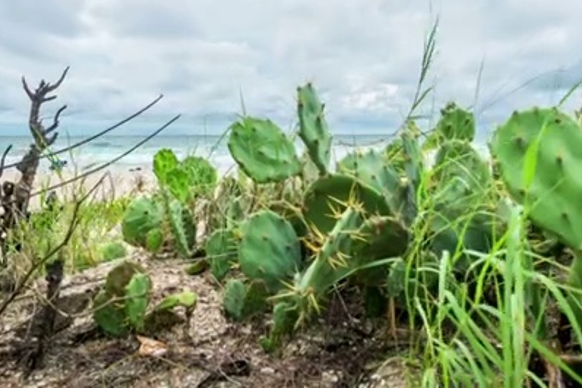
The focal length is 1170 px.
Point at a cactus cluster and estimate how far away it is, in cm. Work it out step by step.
Position in the image: (132, 302)
Edge pixels: (92, 305), (195, 296)
Span in the image = sqrt((195 - 92)**2 + (305 - 296)**2) = 103 px
Actual span ~ 26.9 cm
Distance = focal length * actual span / span in the image = 1170 * 26.9 / 103 = 305.6 cm
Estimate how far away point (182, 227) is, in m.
3.84
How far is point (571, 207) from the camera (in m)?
2.44
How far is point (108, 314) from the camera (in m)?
3.06
